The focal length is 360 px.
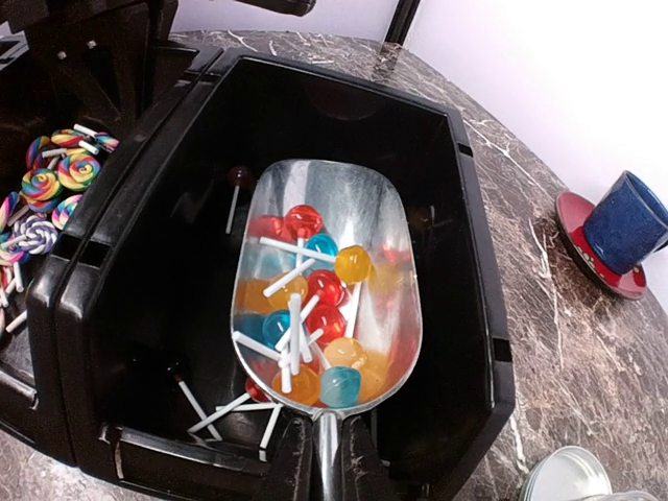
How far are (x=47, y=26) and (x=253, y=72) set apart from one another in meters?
0.10

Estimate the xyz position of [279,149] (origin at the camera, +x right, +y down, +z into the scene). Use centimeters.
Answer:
(-2.4, -5.4, 18.4)

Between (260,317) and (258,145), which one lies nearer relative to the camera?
(260,317)

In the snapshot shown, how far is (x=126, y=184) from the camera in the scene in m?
0.09

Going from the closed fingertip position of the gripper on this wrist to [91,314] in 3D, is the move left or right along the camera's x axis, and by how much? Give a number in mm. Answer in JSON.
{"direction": "left", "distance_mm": 54}

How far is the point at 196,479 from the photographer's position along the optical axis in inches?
3.33

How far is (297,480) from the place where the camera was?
0.06 meters

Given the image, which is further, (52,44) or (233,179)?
(233,179)

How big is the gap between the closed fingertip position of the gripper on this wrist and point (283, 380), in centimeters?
2.0

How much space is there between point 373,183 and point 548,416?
0.637 feet

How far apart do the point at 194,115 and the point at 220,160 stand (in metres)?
0.05

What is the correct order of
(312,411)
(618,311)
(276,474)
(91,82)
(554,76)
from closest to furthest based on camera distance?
(276,474) < (312,411) < (91,82) < (618,311) < (554,76)

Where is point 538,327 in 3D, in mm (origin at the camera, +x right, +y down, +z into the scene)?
(166, 59, 239)

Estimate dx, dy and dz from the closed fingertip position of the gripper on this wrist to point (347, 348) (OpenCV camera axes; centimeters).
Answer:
(0.7, -1.9, 2.5)

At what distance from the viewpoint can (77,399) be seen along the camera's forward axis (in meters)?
0.07

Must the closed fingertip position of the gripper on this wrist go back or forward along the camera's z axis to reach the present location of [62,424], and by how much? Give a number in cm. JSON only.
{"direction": "back", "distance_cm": 1.8}

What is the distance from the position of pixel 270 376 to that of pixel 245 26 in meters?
0.59

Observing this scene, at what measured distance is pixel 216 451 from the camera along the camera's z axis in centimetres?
8.7

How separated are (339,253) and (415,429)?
7.5cm

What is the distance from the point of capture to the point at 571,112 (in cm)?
40.9

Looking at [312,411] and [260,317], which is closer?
[312,411]

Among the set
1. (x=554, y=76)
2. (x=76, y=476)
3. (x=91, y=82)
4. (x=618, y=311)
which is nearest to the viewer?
(x=76, y=476)

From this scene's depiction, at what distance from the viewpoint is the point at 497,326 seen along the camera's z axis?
9.4 centimetres

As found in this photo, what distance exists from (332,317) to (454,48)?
2.070 feet

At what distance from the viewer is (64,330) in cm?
6.8

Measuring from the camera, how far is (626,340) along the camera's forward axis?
0.850 feet

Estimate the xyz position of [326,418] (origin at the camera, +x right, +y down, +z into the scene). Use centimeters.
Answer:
(0.1, 4.3, 8.5)
